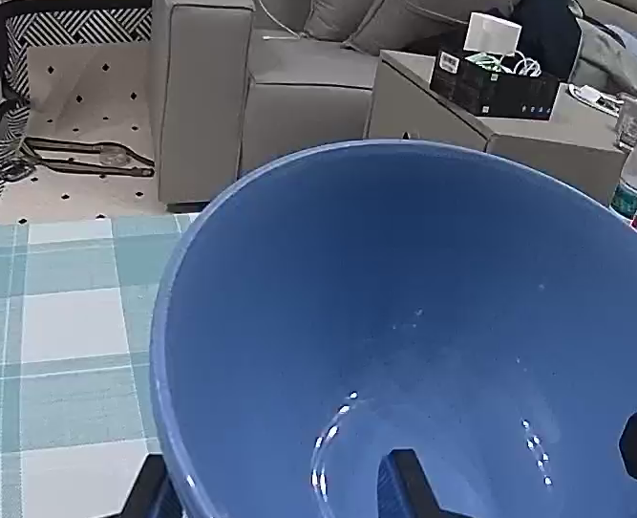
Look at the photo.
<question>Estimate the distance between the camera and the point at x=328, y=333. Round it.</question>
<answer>18 centimetres</answer>
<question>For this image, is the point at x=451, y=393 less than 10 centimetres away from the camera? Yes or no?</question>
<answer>No</answer>
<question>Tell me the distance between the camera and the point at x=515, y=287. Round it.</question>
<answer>20 centimetres</answer>
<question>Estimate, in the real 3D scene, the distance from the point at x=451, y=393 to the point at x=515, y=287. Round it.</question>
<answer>4 centimetres</answer>
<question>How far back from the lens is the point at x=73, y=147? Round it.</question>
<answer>165 centimetres</answer>
